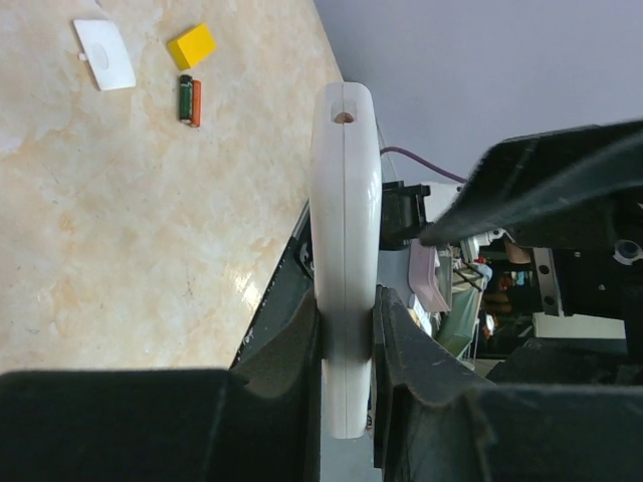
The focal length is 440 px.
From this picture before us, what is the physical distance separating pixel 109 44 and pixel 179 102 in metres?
0.074

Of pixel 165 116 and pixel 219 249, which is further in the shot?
pixel 219 249

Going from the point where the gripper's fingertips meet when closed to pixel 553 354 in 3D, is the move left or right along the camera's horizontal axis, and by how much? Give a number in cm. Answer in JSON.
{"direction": "right", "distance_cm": 11.2}

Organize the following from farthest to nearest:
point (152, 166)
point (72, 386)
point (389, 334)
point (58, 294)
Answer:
point (152, 166)
point (58, 294)
point (389, 334)
point (72, 386)

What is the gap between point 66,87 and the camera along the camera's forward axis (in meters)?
0.311

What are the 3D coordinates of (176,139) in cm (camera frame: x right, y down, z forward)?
(-12.8, -9.1, 39.7)

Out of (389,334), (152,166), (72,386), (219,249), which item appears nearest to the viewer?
(72,386)

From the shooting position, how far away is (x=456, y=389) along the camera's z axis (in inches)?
2.89

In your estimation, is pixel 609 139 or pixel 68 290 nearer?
pixel 609 139

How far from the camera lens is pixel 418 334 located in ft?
0.349

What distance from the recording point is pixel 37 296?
0.285 metres

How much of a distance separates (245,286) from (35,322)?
8.29 inches

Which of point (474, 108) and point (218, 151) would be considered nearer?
point (218, 151)

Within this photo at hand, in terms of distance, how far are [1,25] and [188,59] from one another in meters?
0.146

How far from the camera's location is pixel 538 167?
0.186 m

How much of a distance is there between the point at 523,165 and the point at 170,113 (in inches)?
12.24

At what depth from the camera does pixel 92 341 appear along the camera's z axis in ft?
1.034

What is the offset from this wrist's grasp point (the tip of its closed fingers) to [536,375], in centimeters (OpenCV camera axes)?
(9.7, 4.9, 6.2)

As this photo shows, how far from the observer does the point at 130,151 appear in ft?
1.159

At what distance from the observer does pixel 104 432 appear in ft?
0.105

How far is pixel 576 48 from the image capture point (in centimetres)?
63.9

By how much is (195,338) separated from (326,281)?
318 millimetres

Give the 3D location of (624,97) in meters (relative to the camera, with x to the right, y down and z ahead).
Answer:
(0.496, -0.235, 0.668)

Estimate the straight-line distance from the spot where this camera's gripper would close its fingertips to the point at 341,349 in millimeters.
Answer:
26

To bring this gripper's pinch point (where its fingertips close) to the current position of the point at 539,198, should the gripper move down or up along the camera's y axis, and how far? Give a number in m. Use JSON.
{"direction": "up", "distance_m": 0.037}

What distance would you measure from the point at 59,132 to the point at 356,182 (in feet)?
0.929

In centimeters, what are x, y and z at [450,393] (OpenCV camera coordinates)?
(2.2, 2.6, 7.2)
